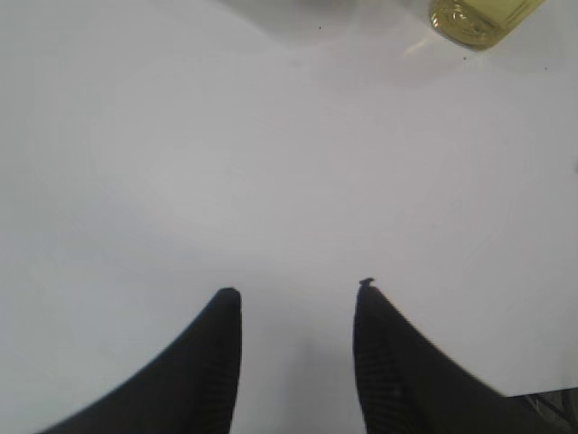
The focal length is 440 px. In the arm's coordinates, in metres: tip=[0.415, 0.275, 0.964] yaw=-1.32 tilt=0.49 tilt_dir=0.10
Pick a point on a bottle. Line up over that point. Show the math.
Bottle: at (476, 23)
Going straight down, the gripper lands at: (270, 278)
Error right in the picture ≈ 0.149 m
Error up in the picture ≈ 0.189 m
Picture right, in the arm's axes = (cos(yaw), sin(yaw)) = (cos(-1.32), sin(-1.32)) = (0.248, -0.969)
Picture up, in the arm's axes = (-sin(yaw), cos(yaw)) = (0.969, 0.248)
Move = error right * picture right + error up * picture up = 0.149 * (0.248, -0.969) + 0.189 * (0.969, 0.248) = (0.220, -0.098) m
Target = tip + move = (0.415, 0.275) + (0.220, -0.098) = (0.635, 0.177) m
Distance to move = sqrt(0.220^2 + (-0.098)^2) = 0.241 m
Lined up to begin with (within 0.02 m)? 0.241 >= 0.02, so no
